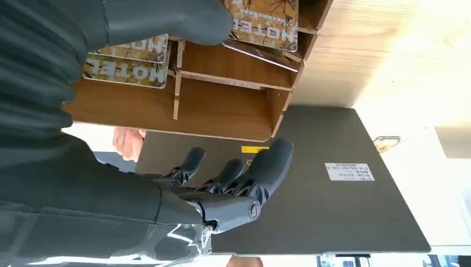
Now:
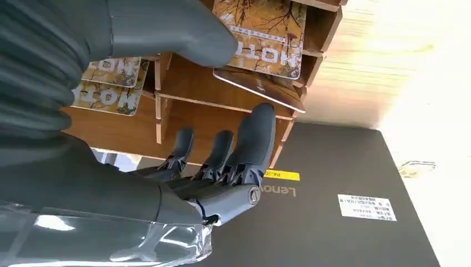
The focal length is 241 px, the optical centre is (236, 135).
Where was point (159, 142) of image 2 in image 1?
[175, 118]
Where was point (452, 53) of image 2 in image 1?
[413, 36]
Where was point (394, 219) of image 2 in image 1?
[373, 179]
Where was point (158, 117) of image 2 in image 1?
[177, 94]
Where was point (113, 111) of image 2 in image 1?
[145, 84]
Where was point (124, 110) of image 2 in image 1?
[155, 83]
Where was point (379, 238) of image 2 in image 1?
[361, 196]
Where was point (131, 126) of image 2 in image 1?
[147, 105]
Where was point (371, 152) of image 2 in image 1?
[349, 127]
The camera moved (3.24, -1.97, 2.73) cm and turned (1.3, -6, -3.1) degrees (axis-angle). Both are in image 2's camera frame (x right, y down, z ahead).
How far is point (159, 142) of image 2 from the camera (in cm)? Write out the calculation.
Same point in image 1: (175, 118)
Lens distortion: small
Corrected for the turn = (175, 118) rotated by (-1.3, 6, 3.1) degrees = (202, 121)
Parallax in x = 202 - 159 = 43 px
Pixels from centre = 202 - 236 = -34 px
Depth = (focal length × move right - pixels from centre × move ahead) / parallax = (241 × 3.24 - (-34) × 2.73) / 43 = (780.84 - (-92.82)) / 43 = 873.66 / 43 = 20.3 cm
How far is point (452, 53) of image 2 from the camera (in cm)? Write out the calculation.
Same point in image 1: (413, 36)
Lens distortion: small
Corrected for the turn = (413, 36) rotated by (-1.3, 6, 3.1) degrees = (459, 45)
Parallax in y = 45 - 53 = -8 px, too small to triangulate
Depth by eye ≈ 25.5 cm
